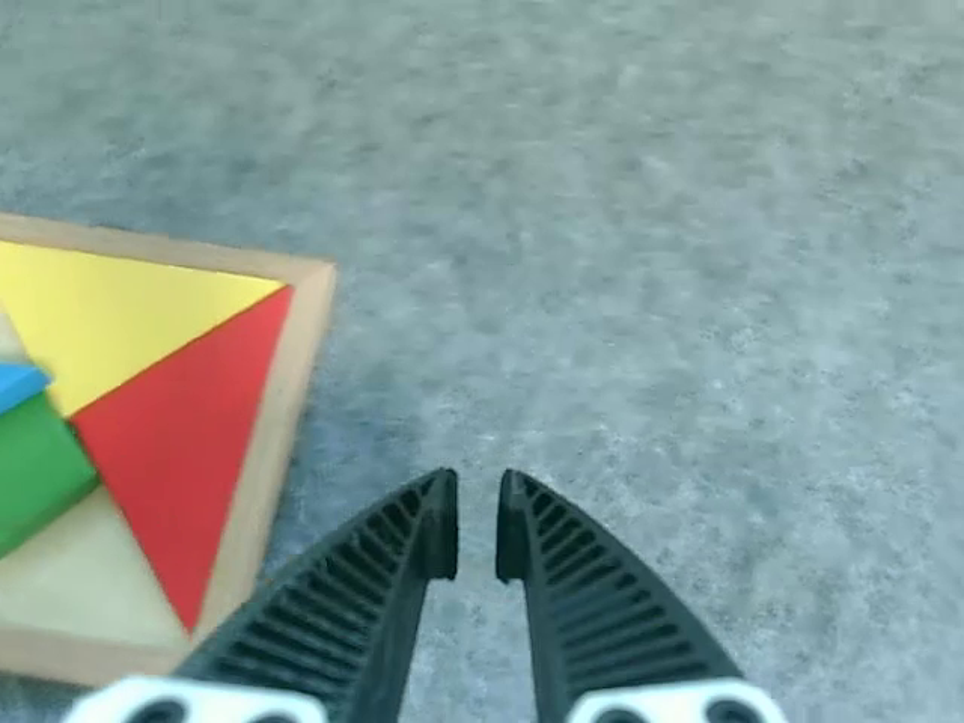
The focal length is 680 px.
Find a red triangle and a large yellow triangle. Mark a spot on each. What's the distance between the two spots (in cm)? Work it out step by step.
Red triangle: pixel (166, 437), depth ~ 18.3 cm
Large yellow triangle: pixel (95, 317), depth ~ 19.5 cm
Gap in the image plane ~ 4.2 cm
Depth gap = 19.5 - 18.3 = 1.2 cm
Distance = sqrt(gap in the image plane**2 + depth gap**2) = sqrt(4.2**2 + 1.2**2) = 4.4 cm
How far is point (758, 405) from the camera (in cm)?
19.7
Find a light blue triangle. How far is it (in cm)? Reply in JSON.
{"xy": [21, 380], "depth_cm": 18.6}
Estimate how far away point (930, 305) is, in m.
0.208
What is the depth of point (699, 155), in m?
0.226
